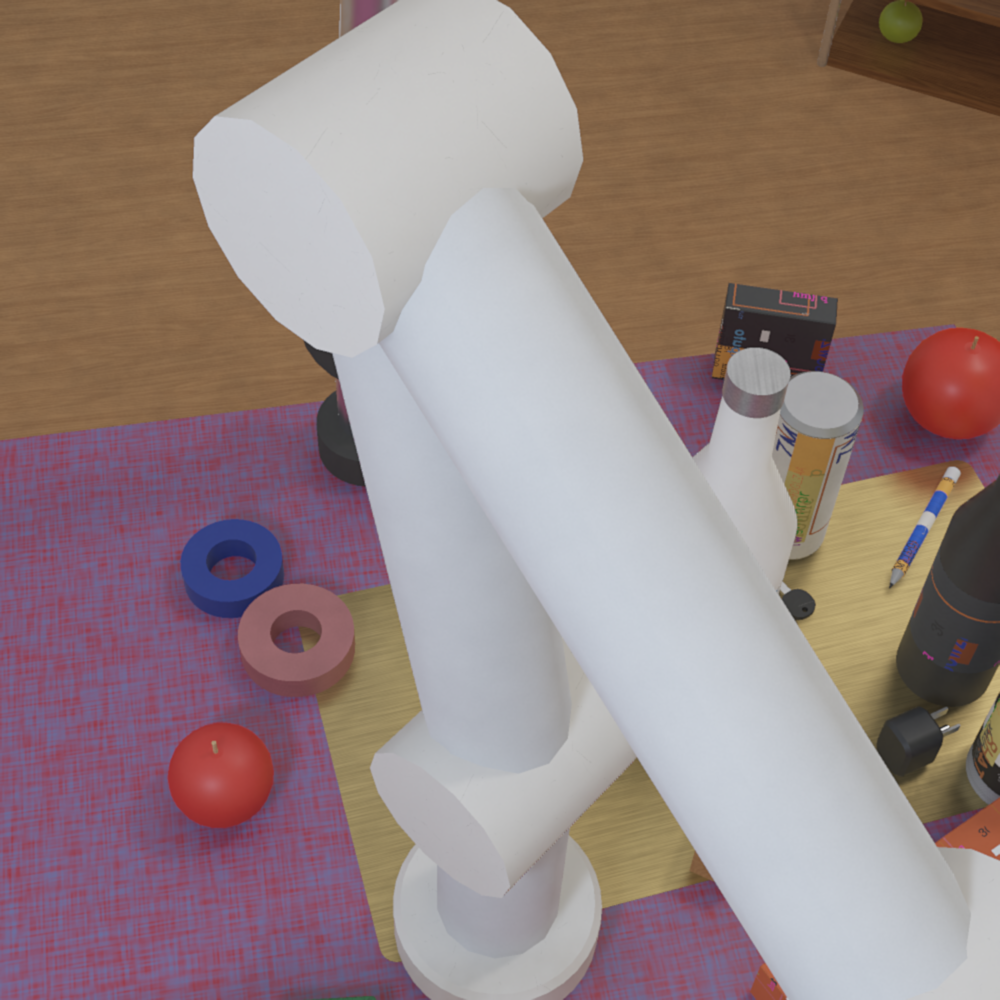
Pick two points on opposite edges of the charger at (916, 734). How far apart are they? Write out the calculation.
True size ≈ 3.6 cm
Endpoints: (906, 711), (930, 763)
Size in pixels = √((930 − 906)² + (763 − 711)²) = 57 px
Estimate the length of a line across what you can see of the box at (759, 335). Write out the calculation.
True size ≈ 7.6 cm
Endpoints: (719, 330), (829, 346)
Size in pixels = √((829 − 719)² + (346 − 330)²) = 111 px
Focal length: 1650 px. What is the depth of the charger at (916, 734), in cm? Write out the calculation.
Distance = focal length × true size / size in pixels = 1650 × 3.6 / 57 = 104.2 cm
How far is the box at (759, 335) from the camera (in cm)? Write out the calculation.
Distance = focal length × true size / size in pixels = 1650 × 7.6 / 111 = 113.0 cm
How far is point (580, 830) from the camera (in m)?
0.965
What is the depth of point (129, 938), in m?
0.918
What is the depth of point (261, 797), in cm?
93.7
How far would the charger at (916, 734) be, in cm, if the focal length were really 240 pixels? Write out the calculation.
Distance = focal length × true size / size in pixels = 240 × 3.6 / 57 = 15.2 cm
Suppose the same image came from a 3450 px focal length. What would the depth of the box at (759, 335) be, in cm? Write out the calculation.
Distance = focal length × true size / size in pixels = 3450 × 7.6 / 111 = 236.2 cm
